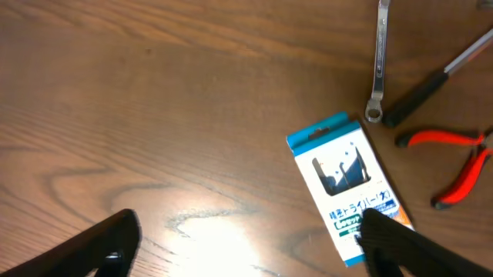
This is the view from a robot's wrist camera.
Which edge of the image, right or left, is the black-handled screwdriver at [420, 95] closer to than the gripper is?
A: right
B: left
A
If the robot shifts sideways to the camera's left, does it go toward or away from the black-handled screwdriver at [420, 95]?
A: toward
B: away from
B
